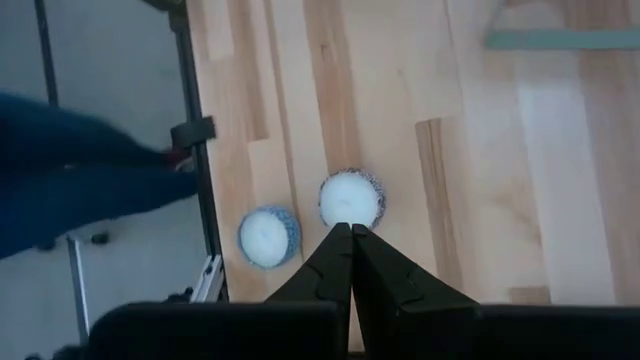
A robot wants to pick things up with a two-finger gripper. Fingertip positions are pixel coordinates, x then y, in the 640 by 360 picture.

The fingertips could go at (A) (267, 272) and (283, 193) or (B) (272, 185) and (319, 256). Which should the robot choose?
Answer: A

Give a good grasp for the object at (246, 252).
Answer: [[261, 197], [289, 270]]

